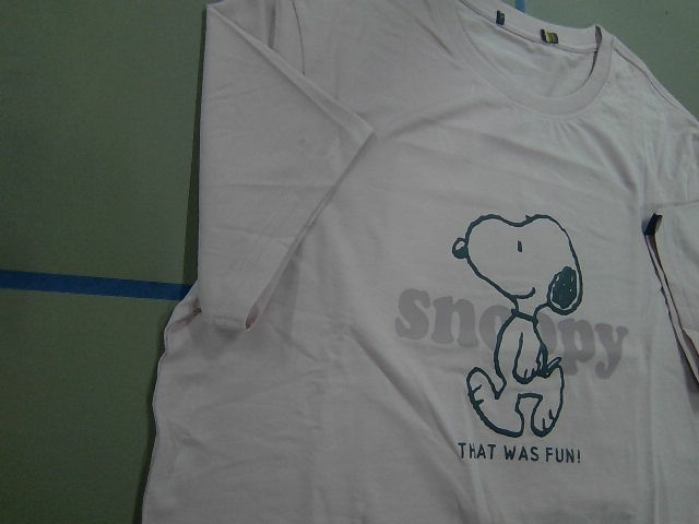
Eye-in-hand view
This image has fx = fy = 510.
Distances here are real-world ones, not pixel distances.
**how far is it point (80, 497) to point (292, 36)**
About 31.4 centimetres

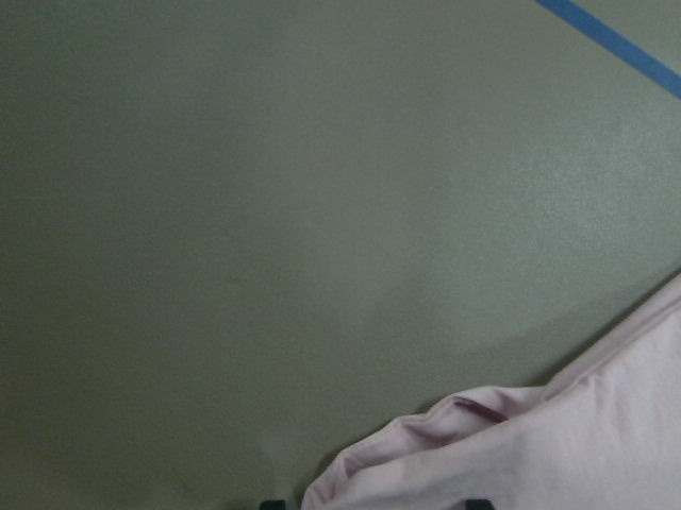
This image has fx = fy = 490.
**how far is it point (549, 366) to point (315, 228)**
About 9.7 centimetres

